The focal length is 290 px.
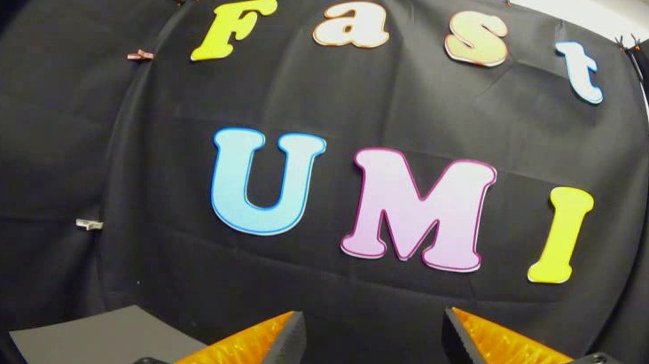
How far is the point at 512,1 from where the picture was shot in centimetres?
66.0

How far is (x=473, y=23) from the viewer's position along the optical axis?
685 millimetres

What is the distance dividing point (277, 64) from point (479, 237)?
811 millimetres

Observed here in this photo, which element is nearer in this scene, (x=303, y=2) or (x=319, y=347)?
(x=319, y=347)

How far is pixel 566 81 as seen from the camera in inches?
23.56

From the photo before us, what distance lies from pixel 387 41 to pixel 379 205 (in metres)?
0.554

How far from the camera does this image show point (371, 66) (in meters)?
0.742

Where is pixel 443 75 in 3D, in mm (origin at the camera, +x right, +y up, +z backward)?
(317, 347, -695)

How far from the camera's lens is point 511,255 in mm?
611

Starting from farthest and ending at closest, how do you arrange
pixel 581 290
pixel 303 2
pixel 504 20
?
pixel 303 2 → pixel 504 20 → pixel 581 290

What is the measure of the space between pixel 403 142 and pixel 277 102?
382 mm

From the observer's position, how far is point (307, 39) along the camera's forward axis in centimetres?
79.3

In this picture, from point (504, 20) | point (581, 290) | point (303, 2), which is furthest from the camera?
point (303, 2)

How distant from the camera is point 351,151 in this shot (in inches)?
28.87

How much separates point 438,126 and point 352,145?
0.233 m

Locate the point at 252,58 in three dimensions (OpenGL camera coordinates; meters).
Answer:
(-0.252, 0.455, -0.824)

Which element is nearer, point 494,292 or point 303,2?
point 494,292

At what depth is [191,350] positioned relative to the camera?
0.338 meters

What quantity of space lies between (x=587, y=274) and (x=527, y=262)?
0.256 metres

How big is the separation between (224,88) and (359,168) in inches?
20.79

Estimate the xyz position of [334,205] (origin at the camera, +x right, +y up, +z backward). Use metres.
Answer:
(0.025, -0.070, -0.731)

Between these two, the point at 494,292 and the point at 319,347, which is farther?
the point at 319,347

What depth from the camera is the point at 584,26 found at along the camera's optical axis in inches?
22.82
